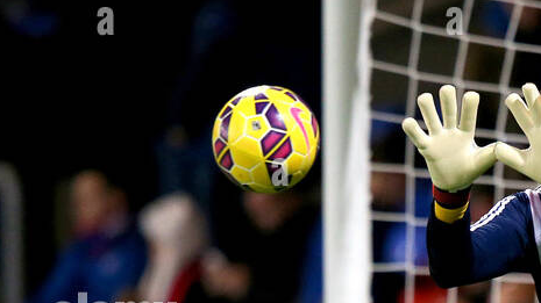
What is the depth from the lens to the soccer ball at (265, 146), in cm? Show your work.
Edges: (265, 85), (265, 193)
Physical span parallel to the image plane: about 28.2 cm
Span in pixels = 193 - 85 = 108 px
Focal length: about 3800 px
Distance = focal length * physical span / span in pixels = 3800 * 28.2 / 108 = 992.2 cm
